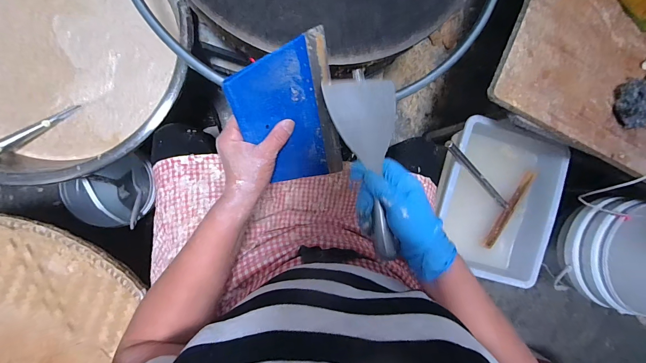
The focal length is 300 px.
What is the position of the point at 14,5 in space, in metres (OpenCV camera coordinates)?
(-0.664, -0.379, 0.652)

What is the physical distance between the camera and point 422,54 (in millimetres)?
1126

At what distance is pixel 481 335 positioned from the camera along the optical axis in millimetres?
339

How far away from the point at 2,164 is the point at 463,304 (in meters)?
0.899

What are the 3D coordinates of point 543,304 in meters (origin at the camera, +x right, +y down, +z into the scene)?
(0.873, 0.486, 1.196)

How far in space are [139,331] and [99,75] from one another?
0.625m

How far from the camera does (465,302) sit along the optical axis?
13.56 inches

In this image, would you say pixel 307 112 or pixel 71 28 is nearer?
pixel 307 112

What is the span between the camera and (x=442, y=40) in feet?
3.716

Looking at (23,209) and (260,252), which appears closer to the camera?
(260,252)

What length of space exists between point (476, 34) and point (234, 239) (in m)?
0.571

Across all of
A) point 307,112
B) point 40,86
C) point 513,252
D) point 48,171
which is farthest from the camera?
point 513,252

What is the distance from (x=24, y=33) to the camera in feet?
2.141

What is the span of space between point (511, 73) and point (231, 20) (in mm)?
508

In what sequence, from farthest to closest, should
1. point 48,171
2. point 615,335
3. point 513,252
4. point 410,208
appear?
point 615,335, point 513,252, point 48,171, point 410,208

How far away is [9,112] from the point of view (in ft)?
2.163

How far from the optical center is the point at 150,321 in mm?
329

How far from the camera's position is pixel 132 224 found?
78.0cm

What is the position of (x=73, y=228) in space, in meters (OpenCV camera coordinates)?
(-0.809, 0.152, 0.983)

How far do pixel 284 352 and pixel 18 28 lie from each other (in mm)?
878

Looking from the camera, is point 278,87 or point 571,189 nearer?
point 278,87

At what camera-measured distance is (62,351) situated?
627mm

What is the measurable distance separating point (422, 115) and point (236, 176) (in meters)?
0.941
